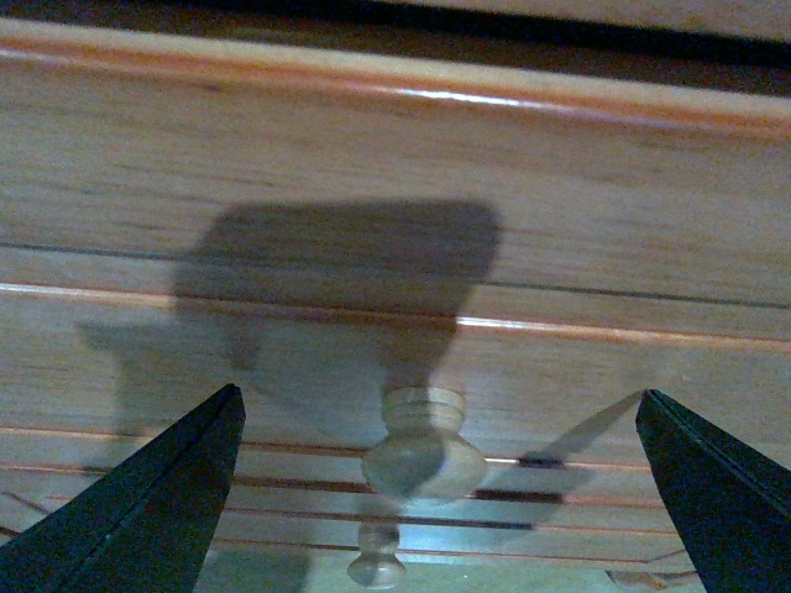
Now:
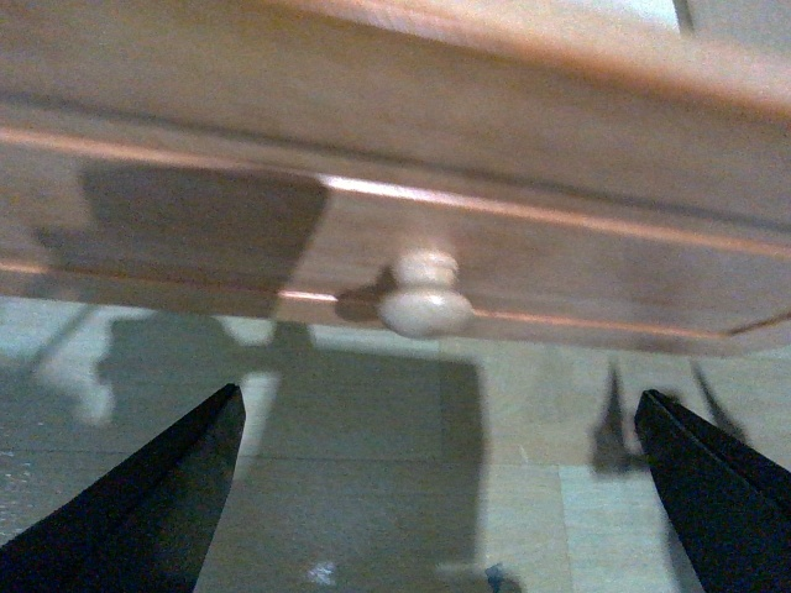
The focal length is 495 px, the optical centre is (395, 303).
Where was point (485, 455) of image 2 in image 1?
out of view
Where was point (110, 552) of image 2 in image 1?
on the gripper
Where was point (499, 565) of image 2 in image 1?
out of view
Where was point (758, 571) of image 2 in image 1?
on the gripper
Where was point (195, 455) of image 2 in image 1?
on the gripper
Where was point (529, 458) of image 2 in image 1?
out of view
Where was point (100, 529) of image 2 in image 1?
on the gripper
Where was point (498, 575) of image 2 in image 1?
out of view
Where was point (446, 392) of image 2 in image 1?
out of view
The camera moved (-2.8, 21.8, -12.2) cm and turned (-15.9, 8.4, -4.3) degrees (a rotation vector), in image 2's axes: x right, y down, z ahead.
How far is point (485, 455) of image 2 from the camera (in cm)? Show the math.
Match in image 1: out of view, so can't triangulate
Depth ≈ 37.5 cm
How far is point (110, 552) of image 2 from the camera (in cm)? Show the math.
Match in image 1: it moves with the camera, so can't triangulate
Depth ≈ 6.2 cm
